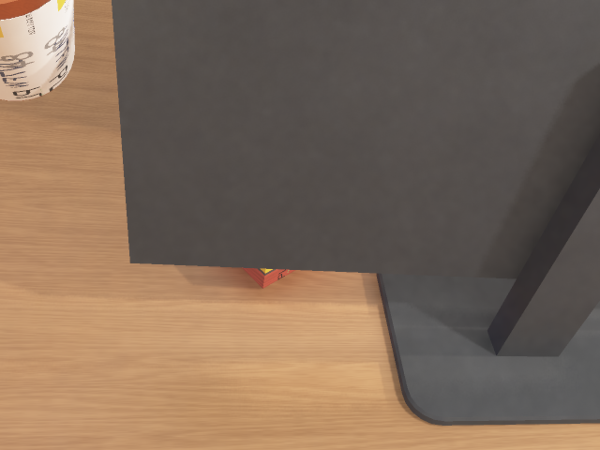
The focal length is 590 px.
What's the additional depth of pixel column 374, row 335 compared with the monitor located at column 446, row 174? approx. 109 millimetres
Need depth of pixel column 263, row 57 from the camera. approx. 305 millimetres
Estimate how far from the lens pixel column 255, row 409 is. approx. 414 millimetres
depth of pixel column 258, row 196 approx. 368 millimetres
